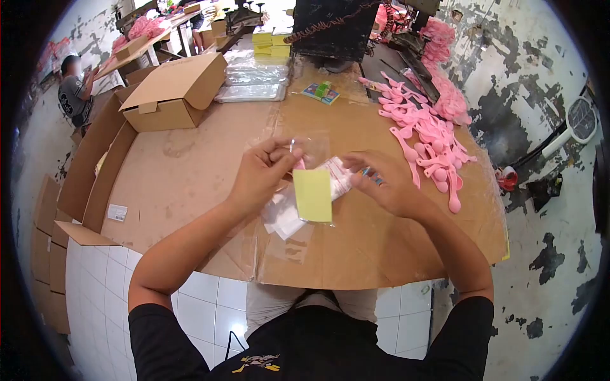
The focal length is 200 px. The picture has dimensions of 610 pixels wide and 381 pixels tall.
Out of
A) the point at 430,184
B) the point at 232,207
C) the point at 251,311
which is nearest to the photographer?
the point at 232,207

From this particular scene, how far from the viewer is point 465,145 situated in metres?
0.502

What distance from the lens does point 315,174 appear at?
0.295 meters

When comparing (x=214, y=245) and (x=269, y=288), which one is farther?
(x=269, y=288)

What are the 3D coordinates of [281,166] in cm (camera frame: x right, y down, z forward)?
(-4.2, -3.3, 27.9)

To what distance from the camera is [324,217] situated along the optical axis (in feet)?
1.043

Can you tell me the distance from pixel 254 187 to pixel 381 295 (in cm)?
119.4

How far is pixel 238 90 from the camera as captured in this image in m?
0.495

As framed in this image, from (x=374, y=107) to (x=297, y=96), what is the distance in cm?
22.5

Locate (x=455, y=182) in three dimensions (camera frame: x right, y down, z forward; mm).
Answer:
(368, -16, 396)

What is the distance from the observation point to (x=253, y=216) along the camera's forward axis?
1.122 feet

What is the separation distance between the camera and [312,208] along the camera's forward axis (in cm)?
31.9

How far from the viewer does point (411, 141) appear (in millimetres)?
466

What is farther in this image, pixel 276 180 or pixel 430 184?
pixel 430 184

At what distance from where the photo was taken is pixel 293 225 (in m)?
0.349

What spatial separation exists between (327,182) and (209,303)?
1.154 m

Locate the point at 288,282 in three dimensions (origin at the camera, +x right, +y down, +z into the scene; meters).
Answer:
(-0.037, 0.161, 0.309)

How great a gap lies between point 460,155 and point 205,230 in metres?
0.659

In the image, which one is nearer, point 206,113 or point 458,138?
point 206,113

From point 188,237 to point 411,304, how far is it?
53.93 inches

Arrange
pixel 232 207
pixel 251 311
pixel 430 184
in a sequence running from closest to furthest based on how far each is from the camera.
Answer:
pixel 232 207 < pixel 430 184 < pixel 251 311

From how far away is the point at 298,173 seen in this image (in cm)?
30.3

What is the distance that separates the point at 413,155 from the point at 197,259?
0.509 metres
